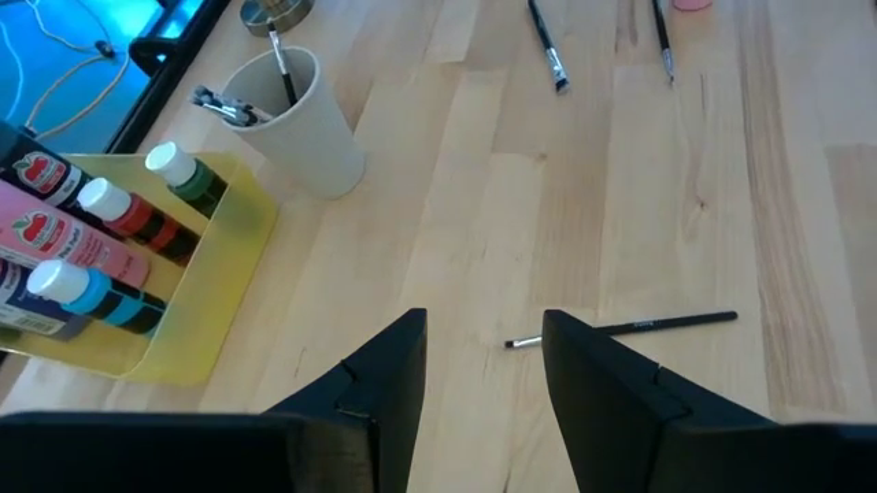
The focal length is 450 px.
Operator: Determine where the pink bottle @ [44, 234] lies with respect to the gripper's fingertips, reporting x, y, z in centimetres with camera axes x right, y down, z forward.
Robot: [-31.2, -3.1, 22.3]
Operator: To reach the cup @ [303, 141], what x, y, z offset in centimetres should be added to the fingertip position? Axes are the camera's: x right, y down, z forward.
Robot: [-11.3, -10.0, 21.7]
